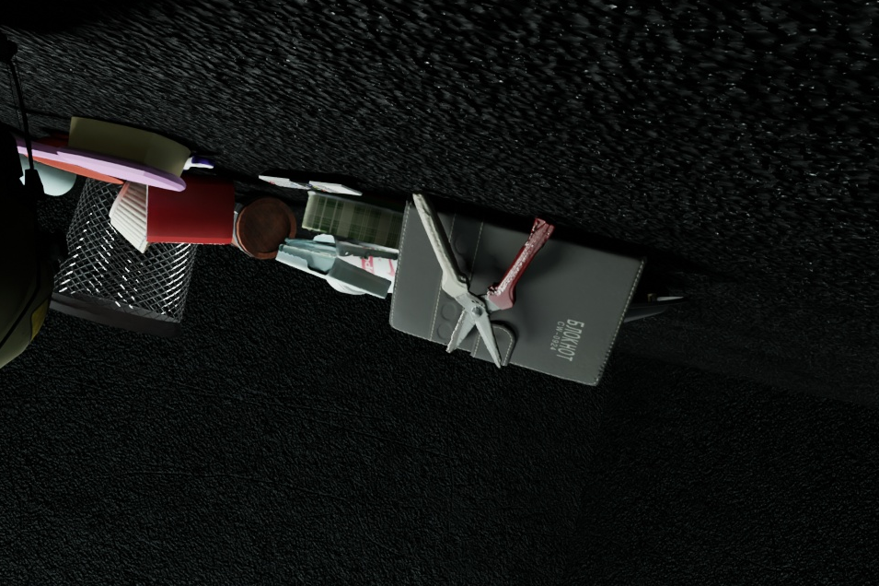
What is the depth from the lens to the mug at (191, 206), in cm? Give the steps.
Edge pixels: (146, 210), (234, 210)
Physical span across the view ≈ 10.3 cm
Apparent span = 234 − 146 = 88 px
Focal length ≈ 840 px
Distance from the camera = focal length × physical span ÷ apparent span = 840 × 10.3 ÷ 88 = 98.3 cm
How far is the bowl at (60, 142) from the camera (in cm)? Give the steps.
Edge pixels: (18, 147), (122, 180)
Physical span across the view ≈ 13.6 cm
Apparent span = √((122 − 18)² + (180 − 147)²) = 109 px
Distance from the camera = focal length × physical span ÷ apparent span = 840 × 13.6 ÷ 109 = 104.8 cm
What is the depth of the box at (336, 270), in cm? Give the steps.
Edge pixels: (278, 249), (394, 279)
Physical span across the view ≈ 12.5 cm
Apparent span = √((394 − 278)² + (279 − 249)²) = 120 px
Distance from the camera = focal length × physical span ÷ apparent span = 840 × 12.5 ÷ 120 = 87.5 cm
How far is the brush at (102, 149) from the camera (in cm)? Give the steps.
Edge pixels: (33, 140), (183, 171)
Physical span across the view ≈ 15.7 cm
Apparent span = √((183 − 33)² + (171 − 140)²) = 153 px
Distance from the camera = focal length × physical span ÷ apparent span = 840 × 15.7 ÷ 153 = 86.2 cm
